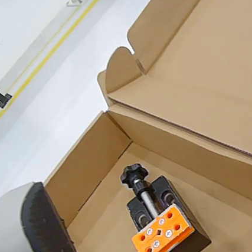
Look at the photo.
> Compared with the surface at (20, 81), is the surface at (247, 129) closer to the camera?
yes
> How far are the orange-and-black clamp block seen at (160, 232) and the surface at (20, 81) from each other? Answer in a sentence.
The vector from the orange-and-black clamp block seen at (160, 232) to the surface at (20, 81) has a length of 2678 mm.
> Of the two, the surface at (222, 235) and the surface at (55, 155), which one is farther back? Answer in a sentence.
Of the surface at (222, 235) and the surface at (55, 155), the more remote from the camera is the surface at (55, 155).
